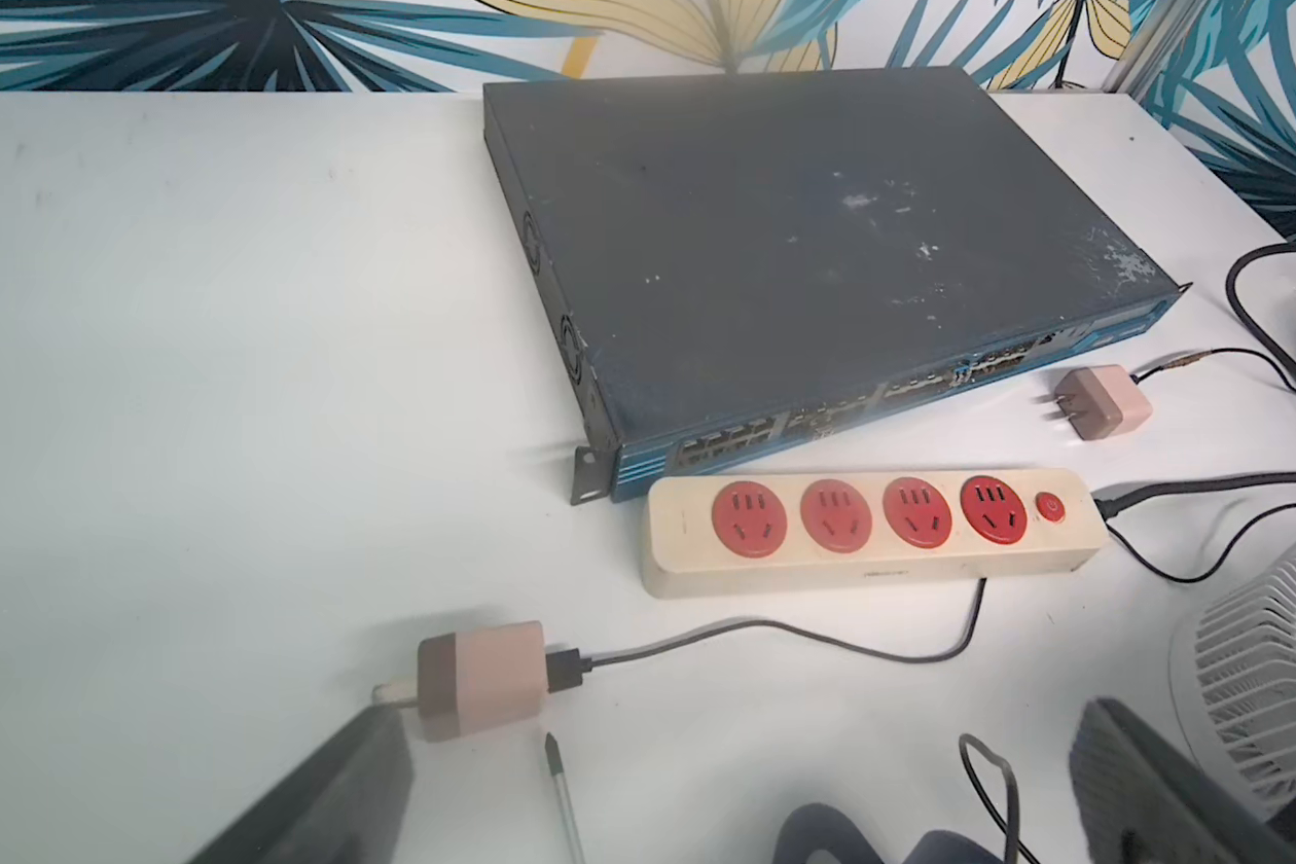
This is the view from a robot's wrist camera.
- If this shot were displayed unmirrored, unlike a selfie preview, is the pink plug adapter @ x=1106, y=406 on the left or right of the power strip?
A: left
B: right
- B
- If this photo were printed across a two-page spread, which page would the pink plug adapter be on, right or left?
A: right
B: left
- A
